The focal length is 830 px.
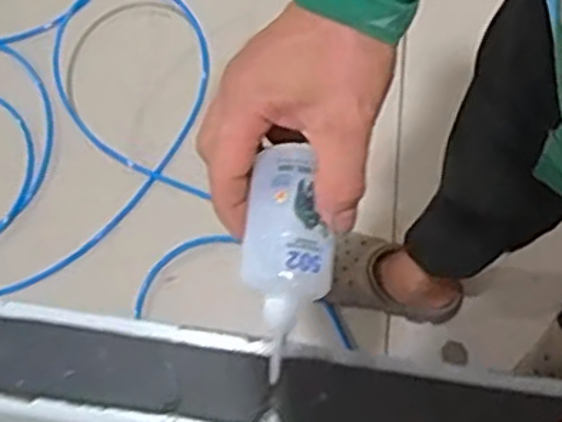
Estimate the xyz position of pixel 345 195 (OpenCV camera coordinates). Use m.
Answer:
(0.032, -0.008, 0.408)

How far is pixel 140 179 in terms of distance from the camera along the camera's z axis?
129.5cm

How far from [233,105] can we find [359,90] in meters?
0.062

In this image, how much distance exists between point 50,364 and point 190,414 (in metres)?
0.078

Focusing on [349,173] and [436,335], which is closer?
[349,173]

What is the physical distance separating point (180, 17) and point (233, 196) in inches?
39.17

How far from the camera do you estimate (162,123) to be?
1.313 metres

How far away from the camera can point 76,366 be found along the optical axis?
44.0 cm

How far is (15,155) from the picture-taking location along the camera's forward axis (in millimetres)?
1320

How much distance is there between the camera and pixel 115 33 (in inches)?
53.15

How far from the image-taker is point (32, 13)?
140.3cm

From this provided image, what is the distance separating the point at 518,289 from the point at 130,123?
64.9 centimetres

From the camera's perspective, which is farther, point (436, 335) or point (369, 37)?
point (436, 335)

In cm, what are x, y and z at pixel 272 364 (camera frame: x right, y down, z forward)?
(-0.4, 7.7, 42.9)

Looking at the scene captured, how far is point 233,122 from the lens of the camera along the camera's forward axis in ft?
1.335

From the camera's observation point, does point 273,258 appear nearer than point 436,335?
Yes

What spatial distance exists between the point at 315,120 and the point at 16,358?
0.665 ft

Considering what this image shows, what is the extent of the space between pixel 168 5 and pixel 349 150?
3.435 feet

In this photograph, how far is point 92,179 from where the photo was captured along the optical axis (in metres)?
1.302

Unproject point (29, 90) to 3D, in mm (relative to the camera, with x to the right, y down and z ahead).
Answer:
(-406, -195, 1332)

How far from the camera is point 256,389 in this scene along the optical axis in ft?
1.433
